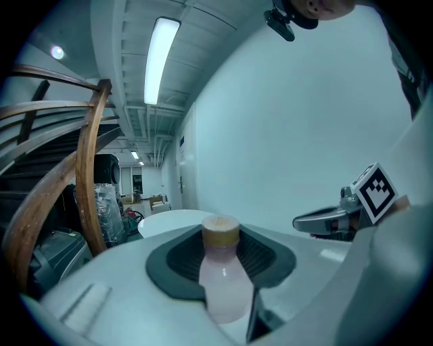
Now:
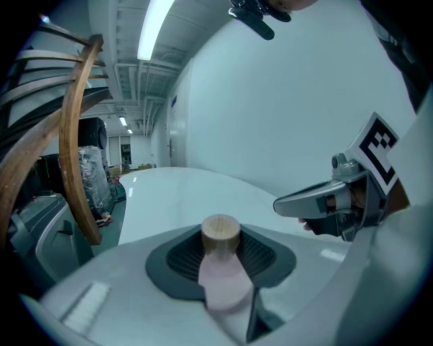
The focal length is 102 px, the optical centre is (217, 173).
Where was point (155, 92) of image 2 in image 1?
[163, 130]
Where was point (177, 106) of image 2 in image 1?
[185, 145]
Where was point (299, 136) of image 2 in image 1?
[299, 193]
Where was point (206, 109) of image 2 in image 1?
[213, 156]
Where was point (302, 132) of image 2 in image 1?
[302, 190]
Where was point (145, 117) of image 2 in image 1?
[155, 151]
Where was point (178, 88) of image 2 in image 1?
[185, 129]
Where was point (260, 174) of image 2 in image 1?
[266, 224]
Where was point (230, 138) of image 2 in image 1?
[237, 188]
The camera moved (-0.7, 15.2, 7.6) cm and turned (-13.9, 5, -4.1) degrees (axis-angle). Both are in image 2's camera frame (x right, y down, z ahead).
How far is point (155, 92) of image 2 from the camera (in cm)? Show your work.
In image 1: (163, 130)
Lens distortion: too large to triangulate
Depth ≈ 176.7 cm
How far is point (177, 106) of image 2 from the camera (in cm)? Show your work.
In image 1: (185, 145)
Lens distortion: too large to triangulate
Depth ≈ 126.2 cm
